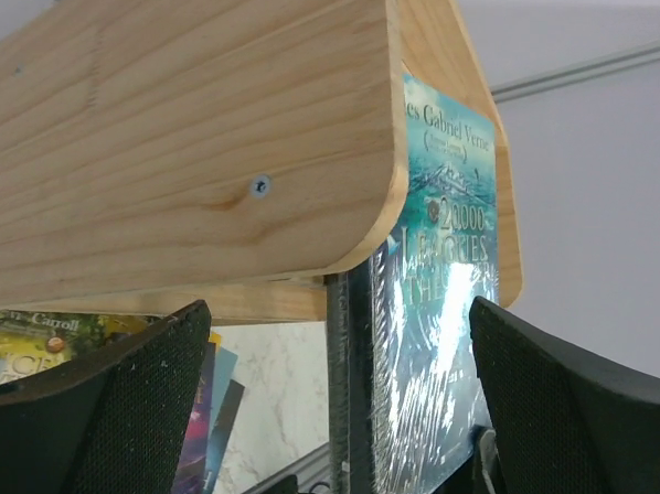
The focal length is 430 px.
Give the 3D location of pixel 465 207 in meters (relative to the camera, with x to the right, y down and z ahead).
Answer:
(0.080, -0.023, 0.253)

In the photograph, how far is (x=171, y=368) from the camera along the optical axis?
4.53 inches

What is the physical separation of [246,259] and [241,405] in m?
0.647

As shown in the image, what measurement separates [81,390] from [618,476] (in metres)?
0.091

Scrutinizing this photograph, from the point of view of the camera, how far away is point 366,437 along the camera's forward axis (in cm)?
18.5

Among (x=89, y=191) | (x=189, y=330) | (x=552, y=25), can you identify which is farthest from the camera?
(x=552, y=25)

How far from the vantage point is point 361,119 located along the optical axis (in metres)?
0.157

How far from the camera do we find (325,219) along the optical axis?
0.157 meters

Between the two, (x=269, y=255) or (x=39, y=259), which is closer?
(x=269, y=255)

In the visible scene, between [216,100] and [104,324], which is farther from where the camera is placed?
[104,324]

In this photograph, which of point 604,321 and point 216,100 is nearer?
point 216,100

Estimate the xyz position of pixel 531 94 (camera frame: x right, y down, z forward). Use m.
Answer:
(0.423, -0.321, 0.892)

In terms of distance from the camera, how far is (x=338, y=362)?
191 mm

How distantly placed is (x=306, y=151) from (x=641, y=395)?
13.2 centimetres

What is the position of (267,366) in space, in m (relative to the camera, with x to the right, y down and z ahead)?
(-0.118, 0.227, 0.823)

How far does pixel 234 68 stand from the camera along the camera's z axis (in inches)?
7.63

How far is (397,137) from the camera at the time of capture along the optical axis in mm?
152

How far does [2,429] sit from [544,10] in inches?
34.61

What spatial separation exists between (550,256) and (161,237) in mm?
825

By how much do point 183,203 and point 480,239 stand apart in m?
0.175

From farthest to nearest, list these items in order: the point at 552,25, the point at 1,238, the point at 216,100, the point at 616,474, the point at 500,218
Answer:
the point at 552,25, the point at 500,218, the point at 1,238, the point at 216,100, the point at 616,474

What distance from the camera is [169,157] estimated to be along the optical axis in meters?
0.206

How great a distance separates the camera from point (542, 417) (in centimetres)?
9.0
